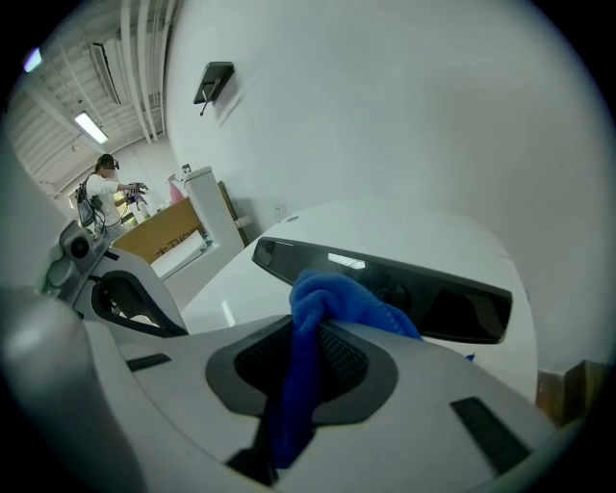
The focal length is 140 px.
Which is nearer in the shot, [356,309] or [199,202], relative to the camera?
[356,309]

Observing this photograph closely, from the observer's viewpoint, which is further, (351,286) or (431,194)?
(431,194)

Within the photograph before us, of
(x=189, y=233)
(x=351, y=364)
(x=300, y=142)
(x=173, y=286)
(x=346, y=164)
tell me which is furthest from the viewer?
(x=189, y=233)

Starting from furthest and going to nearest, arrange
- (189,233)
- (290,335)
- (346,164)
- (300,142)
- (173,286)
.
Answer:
1. (189,233)
2. (173,286)
3. (300,142)
4. (346,164)
5. (290,335)

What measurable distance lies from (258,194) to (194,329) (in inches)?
23.49

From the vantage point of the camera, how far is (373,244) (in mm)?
136

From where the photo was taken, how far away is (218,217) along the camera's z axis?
1.950ft

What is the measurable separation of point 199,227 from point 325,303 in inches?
41.54

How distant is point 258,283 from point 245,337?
117mm

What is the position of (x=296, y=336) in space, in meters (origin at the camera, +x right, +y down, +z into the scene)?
(-0.006, 0.062, 0.092)

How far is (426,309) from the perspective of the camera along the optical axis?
0.09 metres

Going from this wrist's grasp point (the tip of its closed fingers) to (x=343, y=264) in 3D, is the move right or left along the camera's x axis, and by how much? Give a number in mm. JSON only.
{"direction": "right", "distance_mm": 42}

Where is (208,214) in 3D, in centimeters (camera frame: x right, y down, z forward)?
(-43.0, -14.5, 56.1)

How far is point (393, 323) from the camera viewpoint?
0.09m

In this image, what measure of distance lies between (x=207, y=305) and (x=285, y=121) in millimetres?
464

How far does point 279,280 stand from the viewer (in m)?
0.17

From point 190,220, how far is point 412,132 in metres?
1.12

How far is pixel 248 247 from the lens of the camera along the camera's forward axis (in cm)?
25.5

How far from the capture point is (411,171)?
8.30 inches

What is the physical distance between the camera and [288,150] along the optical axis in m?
0.38

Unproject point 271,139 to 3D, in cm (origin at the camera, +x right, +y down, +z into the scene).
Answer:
(-10.9, -34.4, 39.3)

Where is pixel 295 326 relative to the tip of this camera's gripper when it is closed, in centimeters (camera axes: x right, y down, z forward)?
(0.0, 0.3, -1.2)

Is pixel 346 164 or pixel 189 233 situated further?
pixel 189 233

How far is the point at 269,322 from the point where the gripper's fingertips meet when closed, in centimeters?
2.3

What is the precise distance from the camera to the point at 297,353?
90 millimetres

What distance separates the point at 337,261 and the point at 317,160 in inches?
12.11

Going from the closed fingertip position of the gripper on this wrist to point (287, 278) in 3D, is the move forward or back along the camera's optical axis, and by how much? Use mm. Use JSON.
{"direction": "forward", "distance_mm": 59}
